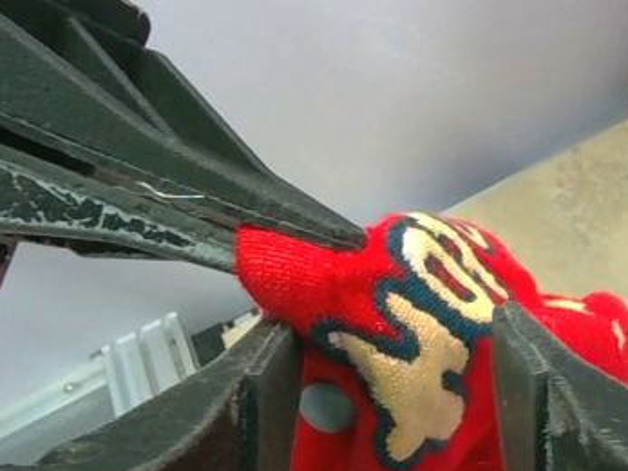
the spot at pixel (569, 216) camera distance:
0.724 m
the spot at pixel (19, 91) camera distance:
0.123 m
the spot at pixel (35, 194) camera distance:
0.126 m
the spot at pixel (89, 278) camera distance:
0.715 m
the spot at pixel (165, 247) camera distance:
0.131 m
the spot at pixel (248, 305) camera distance:
0.803 m
the spot at pixel (234, 192) distance from lens:
0.131 m
the spot at pixel (248, 305) distance from the spot at pixel (165, 247):
0.677 m
